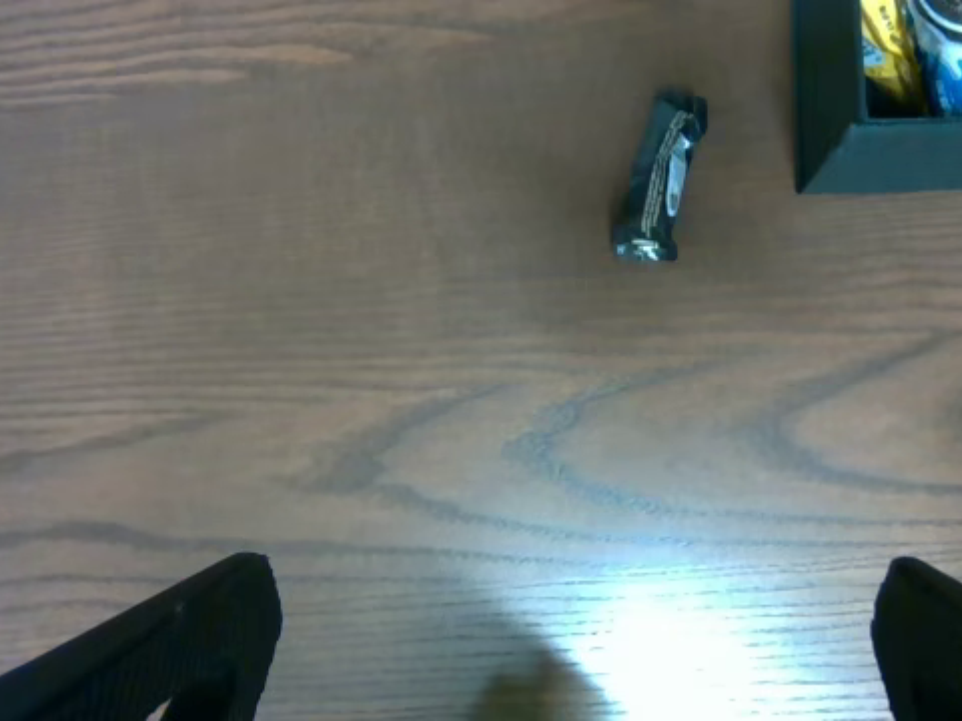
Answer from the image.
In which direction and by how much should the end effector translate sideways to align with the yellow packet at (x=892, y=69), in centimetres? right 13.8 cm
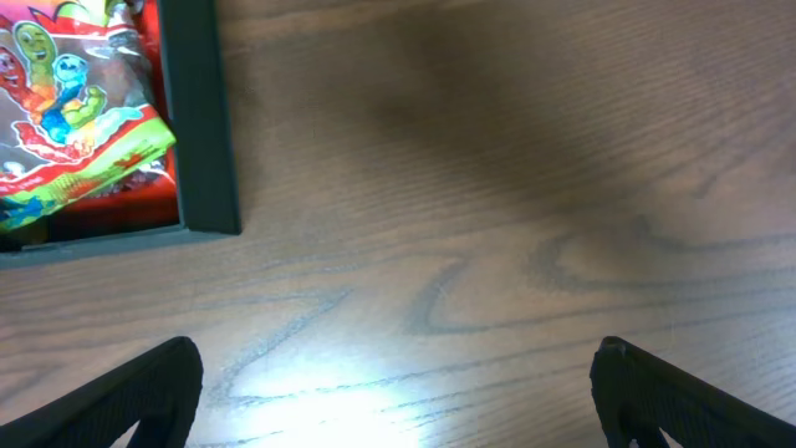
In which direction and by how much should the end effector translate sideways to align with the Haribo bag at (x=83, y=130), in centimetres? left 14.5 cm
